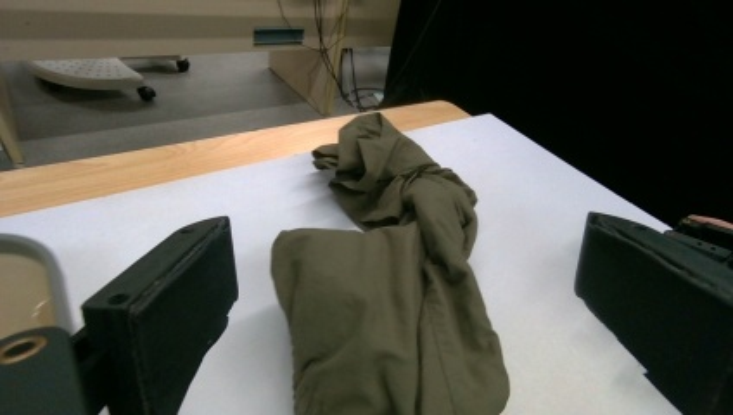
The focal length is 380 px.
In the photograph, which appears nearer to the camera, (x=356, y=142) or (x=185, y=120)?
(x=356, y=142)

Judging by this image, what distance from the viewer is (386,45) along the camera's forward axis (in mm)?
1777

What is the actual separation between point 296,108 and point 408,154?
1498 mm

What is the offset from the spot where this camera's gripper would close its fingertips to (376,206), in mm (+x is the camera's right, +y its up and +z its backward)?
(0, 9, -270)

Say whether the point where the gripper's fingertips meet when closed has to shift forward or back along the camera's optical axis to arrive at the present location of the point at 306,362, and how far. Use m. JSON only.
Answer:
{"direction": "forward", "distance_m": 0.091}

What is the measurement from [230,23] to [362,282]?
1.378 m

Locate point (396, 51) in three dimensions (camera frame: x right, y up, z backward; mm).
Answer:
(119, 630, -1504)

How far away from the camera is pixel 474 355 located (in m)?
0.220

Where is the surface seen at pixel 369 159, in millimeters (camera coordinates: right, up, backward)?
(2, 45, -356)

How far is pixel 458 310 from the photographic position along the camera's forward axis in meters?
0.239

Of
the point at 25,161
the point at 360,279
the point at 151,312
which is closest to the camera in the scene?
the point at 151,312

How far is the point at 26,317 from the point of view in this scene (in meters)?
0.218

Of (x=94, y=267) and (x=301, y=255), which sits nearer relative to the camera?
(x=301, y=255)

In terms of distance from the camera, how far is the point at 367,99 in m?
1.916

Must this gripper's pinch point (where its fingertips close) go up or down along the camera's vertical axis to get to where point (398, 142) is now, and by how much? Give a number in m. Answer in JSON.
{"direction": "up", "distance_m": 0.076}

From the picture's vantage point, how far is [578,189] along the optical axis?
21.37 inches

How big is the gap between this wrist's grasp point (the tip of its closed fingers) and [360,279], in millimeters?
115

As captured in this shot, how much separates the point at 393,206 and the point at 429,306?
136mm

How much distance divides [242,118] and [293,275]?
1.550 meters

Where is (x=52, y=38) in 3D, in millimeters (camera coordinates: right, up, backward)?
(-888, 478, -1053)

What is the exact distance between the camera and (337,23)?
1538mm

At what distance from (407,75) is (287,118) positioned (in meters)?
0.573

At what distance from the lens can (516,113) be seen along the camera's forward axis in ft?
4.448

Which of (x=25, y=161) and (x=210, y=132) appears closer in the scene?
(x=25, y=161)

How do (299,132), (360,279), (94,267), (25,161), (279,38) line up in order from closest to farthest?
1. (360,279)
2. (94,267)
3. (299,132)
4. (25,161)
5. (279,38)

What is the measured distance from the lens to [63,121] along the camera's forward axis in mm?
1370

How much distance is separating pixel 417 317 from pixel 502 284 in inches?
7.29
